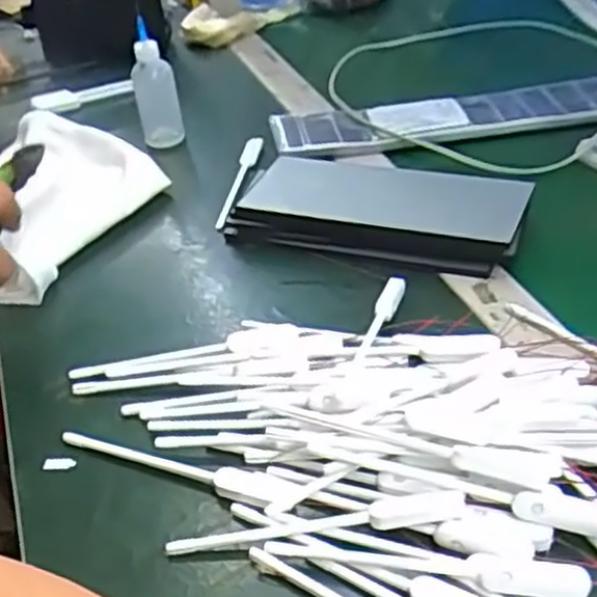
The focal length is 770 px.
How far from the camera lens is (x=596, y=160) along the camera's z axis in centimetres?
63.7

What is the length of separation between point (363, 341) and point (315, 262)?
11.5cm

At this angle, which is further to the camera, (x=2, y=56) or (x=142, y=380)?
(x=2, y=56)

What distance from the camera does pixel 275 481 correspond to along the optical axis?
39.4 cm

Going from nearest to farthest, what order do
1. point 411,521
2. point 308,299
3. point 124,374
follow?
point 411,521, point 124,374, point 308,299

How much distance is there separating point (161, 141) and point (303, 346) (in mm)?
332

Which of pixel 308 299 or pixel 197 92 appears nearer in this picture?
pixel 308 299

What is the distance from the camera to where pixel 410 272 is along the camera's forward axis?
54.3cm

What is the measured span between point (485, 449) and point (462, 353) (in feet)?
0.269

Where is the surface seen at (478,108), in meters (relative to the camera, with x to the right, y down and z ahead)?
(0.160, -0.166, 0.720)

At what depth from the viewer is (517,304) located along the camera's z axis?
49.3cm

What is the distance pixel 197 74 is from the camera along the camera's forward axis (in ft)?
2.888

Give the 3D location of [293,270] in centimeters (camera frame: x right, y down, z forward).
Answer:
(-0.4, -1.9, 56.2)

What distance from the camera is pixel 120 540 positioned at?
381 mm

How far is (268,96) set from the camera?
0.800m

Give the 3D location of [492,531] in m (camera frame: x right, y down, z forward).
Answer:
(0.093, 0.111, 0.356)

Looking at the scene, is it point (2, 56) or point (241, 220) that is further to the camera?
point (2, 56)

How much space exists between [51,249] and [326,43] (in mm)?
451

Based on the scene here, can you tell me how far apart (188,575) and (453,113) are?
494 mm

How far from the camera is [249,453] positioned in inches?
16.15

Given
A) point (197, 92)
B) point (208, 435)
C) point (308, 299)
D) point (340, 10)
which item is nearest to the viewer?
point (208, 435)

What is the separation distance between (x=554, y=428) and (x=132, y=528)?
0.719 feet

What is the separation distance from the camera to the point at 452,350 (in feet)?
1.458
